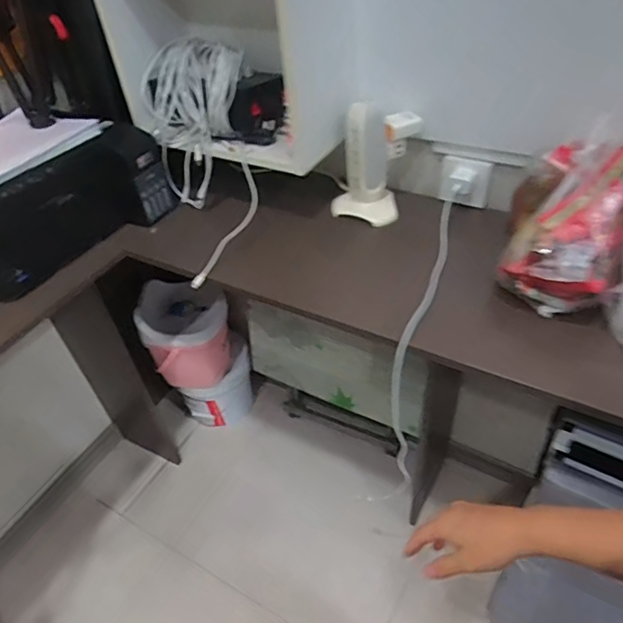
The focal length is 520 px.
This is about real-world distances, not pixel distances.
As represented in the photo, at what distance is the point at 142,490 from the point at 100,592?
0.281m

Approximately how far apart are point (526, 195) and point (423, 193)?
242 millimetres

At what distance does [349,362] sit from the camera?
1379 millimetres

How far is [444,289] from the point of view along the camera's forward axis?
0.750 m

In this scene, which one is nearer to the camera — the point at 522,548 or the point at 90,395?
the point at 522,548

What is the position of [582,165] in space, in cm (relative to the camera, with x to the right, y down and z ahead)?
(38.2, -20.6, 72.9)

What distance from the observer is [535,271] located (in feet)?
2.387

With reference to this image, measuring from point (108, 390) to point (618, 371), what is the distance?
130.0 cm

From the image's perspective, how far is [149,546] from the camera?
4.638 feet

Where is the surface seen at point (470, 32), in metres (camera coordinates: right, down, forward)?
(0.208, -0.365, 0.676)

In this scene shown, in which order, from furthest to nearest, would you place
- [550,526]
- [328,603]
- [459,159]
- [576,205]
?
1. [328,603]
2. [459,159]
3. [576,205]
4. [550,526]

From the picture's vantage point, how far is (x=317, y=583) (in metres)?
1.287

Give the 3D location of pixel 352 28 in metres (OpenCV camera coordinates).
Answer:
(0.069, -0.478, 0.876)

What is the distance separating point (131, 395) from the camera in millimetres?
1481

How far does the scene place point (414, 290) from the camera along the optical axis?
93.0 centimetres

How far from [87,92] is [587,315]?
0.977 meters

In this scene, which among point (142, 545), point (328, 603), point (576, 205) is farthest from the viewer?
point (142, 545)

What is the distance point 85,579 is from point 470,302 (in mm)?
1259

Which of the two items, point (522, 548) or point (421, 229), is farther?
point (421, 229)

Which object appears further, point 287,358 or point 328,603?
point 287,358

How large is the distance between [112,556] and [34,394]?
1.599ft

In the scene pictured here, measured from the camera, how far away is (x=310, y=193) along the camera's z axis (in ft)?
3.292

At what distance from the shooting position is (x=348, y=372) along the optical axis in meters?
1.404
